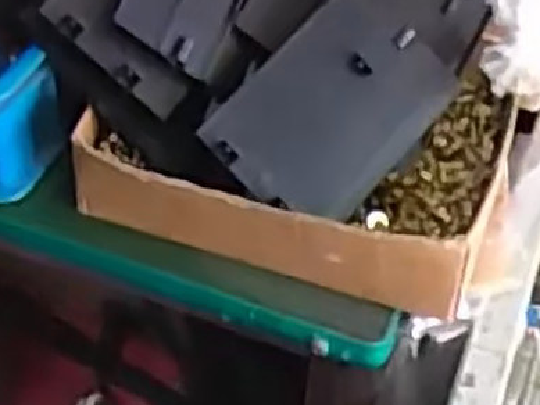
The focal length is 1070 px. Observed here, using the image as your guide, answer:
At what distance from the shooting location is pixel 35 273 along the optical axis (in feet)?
2.835

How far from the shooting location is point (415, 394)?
56.8 centimetres

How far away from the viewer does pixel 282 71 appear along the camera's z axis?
1.844 feet

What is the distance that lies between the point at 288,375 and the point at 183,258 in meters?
0.320

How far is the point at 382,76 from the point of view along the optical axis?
57.1cm

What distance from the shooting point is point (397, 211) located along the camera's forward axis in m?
0.570

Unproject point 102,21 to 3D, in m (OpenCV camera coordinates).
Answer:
(-0.085, -0.091, 0.531)

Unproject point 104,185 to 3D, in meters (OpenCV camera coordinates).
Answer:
(-0.086, -0.009, 0.553)

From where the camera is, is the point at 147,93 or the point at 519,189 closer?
the point at 147,93

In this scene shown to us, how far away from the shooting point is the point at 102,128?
0.570m

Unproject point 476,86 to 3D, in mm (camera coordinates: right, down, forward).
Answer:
(119, -67, 624)

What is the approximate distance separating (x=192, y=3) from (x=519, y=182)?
0.688 ft

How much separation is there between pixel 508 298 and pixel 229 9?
0.208 metres

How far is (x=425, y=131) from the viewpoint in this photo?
1.908 ft

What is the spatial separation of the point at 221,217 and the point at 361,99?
100 mm

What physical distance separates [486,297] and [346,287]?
2.89 inches

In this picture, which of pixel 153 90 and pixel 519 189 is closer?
pixel 153 90

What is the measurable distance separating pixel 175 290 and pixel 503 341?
166 mm

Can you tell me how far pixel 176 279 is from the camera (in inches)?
21.96

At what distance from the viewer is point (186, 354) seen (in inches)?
34.36
